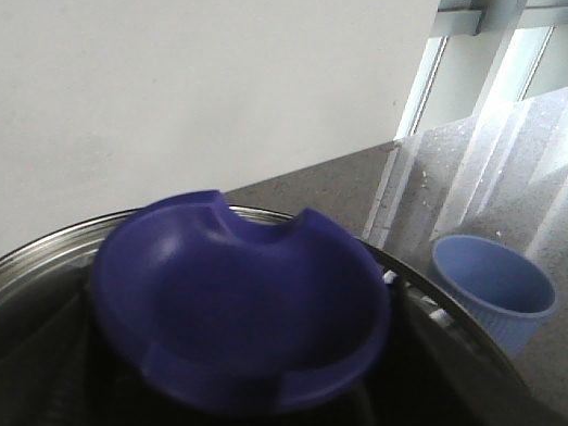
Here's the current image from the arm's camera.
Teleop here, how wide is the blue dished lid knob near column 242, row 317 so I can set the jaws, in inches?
2.3
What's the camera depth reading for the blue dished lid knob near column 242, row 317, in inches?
4.4
